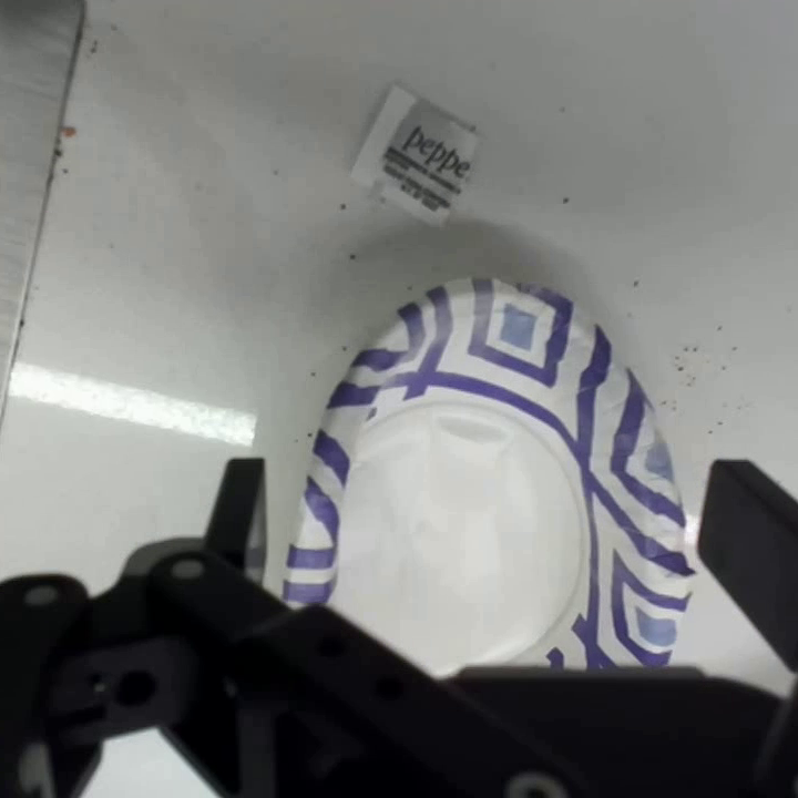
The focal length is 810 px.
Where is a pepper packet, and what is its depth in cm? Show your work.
Pixel: (420, 156)
Edges: (367, 130), (466, 181)
Size in pixels = sqrt((466 - 367)^2 + (181 - 130)^2) = 111 px
True size: about 3.0 cm
Distance from the camera = focal length * true size / size in pixels = 810 * 3.0 / 111 = 21.9 cm
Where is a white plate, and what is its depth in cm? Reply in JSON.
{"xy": [456, 531], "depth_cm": 25.5}
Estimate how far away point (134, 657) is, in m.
0.112
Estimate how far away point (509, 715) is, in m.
0.086
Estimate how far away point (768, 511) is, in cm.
13.6
